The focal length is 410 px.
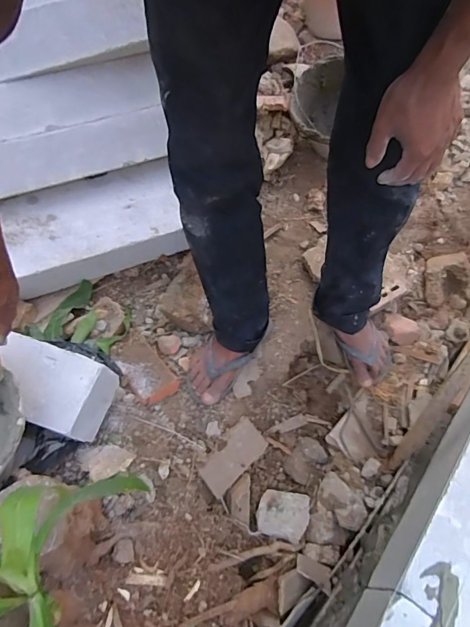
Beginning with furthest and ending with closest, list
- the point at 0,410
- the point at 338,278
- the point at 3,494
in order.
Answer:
the point at 338,278 → the point at 0,410 → the point at 3,494

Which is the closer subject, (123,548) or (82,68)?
(123,548)

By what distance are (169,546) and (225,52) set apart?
0.688 meters

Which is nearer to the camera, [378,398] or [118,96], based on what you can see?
[118,96]

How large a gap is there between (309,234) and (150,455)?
2.130ft

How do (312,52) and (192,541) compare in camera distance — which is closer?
(192,541)

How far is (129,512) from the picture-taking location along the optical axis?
66.8cm

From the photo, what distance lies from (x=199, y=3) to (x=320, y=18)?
958 millimetres

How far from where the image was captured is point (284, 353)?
34.80 inches

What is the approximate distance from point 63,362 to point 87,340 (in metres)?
0.140

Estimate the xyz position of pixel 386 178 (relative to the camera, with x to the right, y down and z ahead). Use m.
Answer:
(0.206, -0.183, 0.545)

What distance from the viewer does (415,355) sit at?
0.905 meters

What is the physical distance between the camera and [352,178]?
2.004ft

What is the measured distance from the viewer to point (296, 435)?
2.791 feet

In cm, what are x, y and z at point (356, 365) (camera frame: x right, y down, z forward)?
(26.3, 11.4, 87.8)

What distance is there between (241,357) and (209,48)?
54.7 centimetres

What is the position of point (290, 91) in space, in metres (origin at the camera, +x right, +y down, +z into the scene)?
(0.139, -0.554, 1.006)

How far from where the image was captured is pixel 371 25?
437 mm

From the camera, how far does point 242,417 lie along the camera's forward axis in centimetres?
81.7

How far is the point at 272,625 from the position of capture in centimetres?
67.8

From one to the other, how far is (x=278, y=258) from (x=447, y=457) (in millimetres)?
561

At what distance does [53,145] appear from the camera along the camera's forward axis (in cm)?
80.0

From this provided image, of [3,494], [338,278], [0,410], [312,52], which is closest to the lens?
[3,494]
